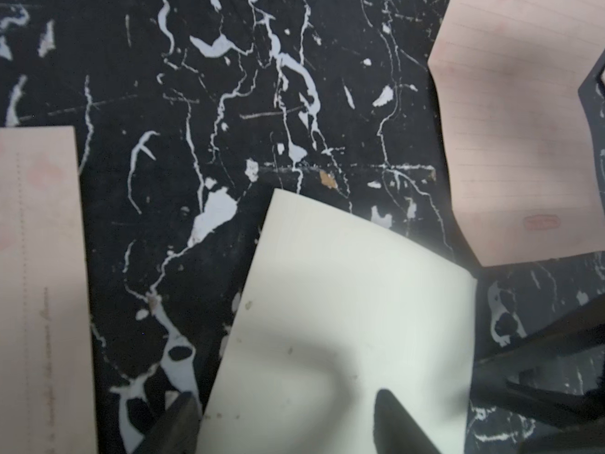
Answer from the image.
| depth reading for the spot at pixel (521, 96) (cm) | 19.4 |
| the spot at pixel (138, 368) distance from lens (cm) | 9.2 |
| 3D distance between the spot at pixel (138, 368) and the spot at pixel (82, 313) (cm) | 2.2 |
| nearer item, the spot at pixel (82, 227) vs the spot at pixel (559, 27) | spot at pixel (82, 227) |
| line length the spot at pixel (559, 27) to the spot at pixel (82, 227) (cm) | 25.7 |
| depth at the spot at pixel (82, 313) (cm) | 8.8 |
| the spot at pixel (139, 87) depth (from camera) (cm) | 10.5 |
